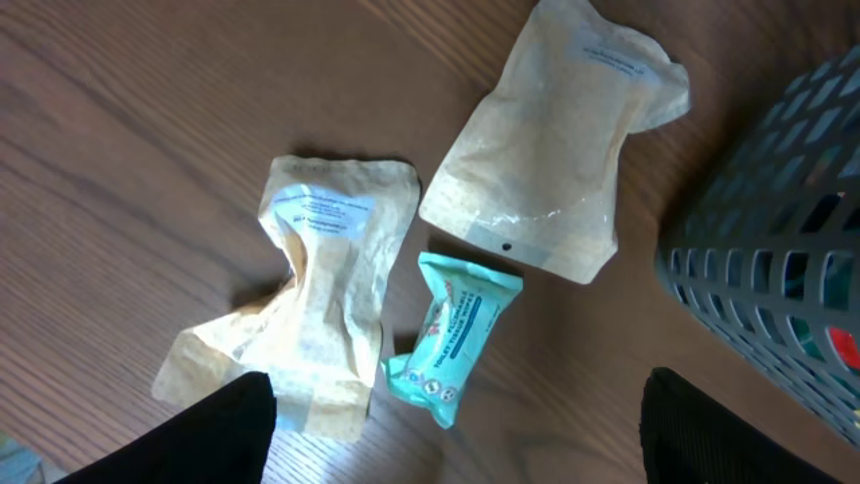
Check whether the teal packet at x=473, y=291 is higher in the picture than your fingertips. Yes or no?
Yes

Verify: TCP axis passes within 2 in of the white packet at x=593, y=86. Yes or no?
No

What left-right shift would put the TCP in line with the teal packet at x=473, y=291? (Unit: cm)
Right 3.0 cm

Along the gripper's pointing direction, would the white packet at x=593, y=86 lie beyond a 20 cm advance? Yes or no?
Yes

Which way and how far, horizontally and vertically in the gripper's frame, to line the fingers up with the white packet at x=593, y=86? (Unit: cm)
Right 11.7 cm, up 3.5 cm

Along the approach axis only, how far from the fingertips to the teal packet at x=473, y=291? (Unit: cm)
About 20.6 cm

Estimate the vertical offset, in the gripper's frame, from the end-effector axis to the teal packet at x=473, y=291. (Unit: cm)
Down 10.3 cm

